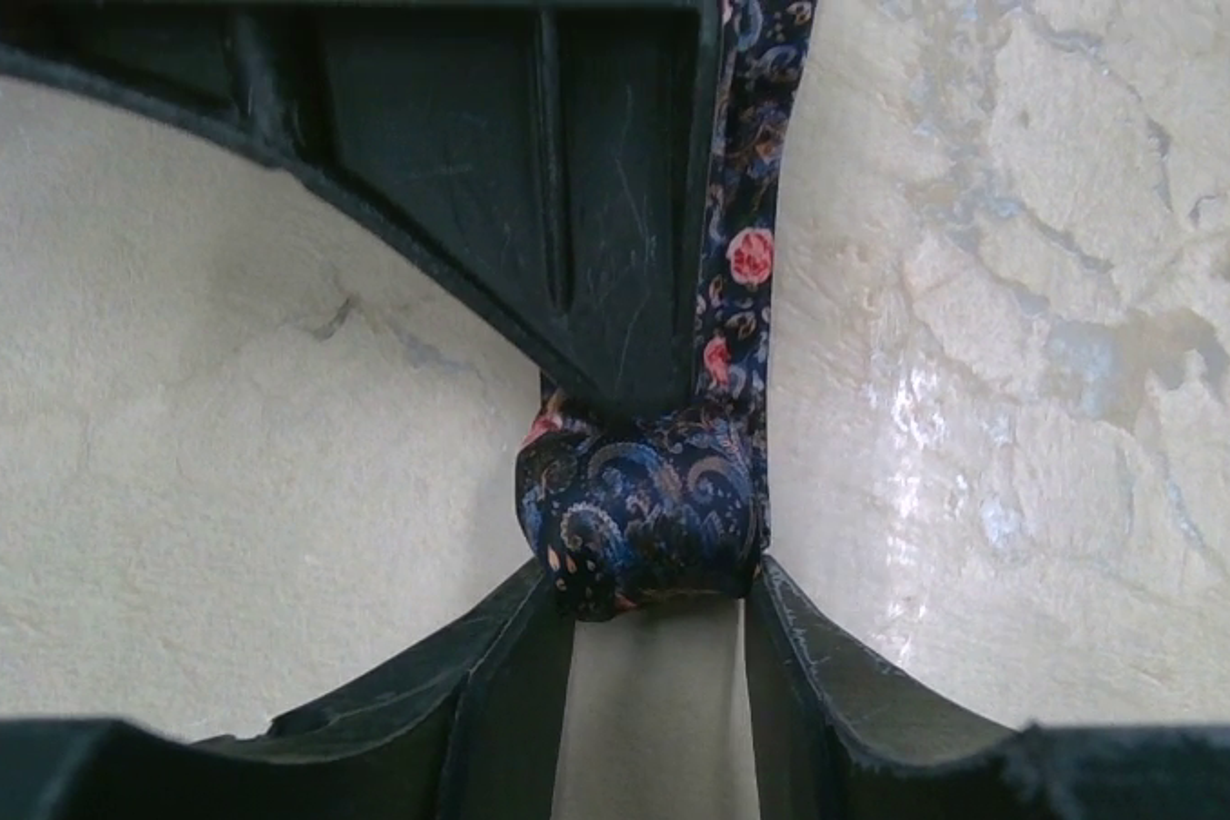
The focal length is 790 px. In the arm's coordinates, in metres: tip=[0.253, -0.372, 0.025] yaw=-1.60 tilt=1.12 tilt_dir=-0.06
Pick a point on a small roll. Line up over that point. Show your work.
Small roll: at (644, 516)
Where the gripper would land: (658, 567)
Gap right in the image ≈ -0.002 m
Gap up in the image ≈ 0.006 m
Image right, in the arm's axes = (cos(yaw), sin(yaw)) = (cos(-1.60), sin(-1.60)) = (-0.029, -1.000)
Image up, in the arm's axes = (-sin(yaw), cos(yaw)) = (1.000, -0.029)
Move = gap right × image right + gap up × image up = -0.002 × (-0.029, -1.000) + 0.006 × (1.000, -0.029) = (0.006, 0.002) m
Goal = tip + move = (0.253, -0.372) + (0.006, 0.002) = (0.259, -0.370) m
Distance to move = √(0.006² + 0.002²) = 0.006 m
Already lined up (within 0.02 m)? 0.006 < 0.02, so yes
